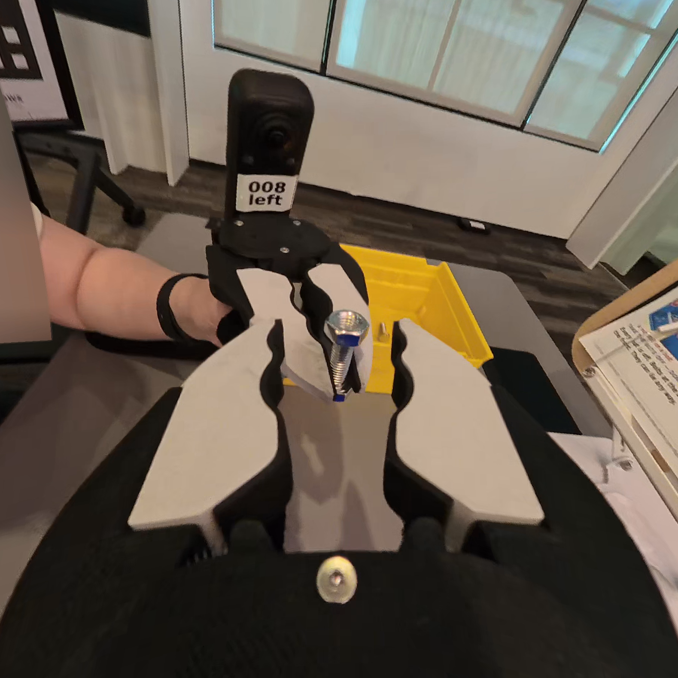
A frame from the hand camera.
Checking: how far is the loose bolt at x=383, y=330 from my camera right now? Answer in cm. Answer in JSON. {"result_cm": 54}
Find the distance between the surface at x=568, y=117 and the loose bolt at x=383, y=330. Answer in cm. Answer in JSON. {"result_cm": 312}
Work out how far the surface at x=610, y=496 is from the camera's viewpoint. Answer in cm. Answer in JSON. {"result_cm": 41}
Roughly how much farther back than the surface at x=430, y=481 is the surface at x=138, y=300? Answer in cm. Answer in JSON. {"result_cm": 27}
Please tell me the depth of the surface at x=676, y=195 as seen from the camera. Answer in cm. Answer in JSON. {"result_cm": 262}
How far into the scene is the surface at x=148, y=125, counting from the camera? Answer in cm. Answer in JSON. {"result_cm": 227}
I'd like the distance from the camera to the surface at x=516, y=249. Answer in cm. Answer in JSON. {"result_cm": 293}
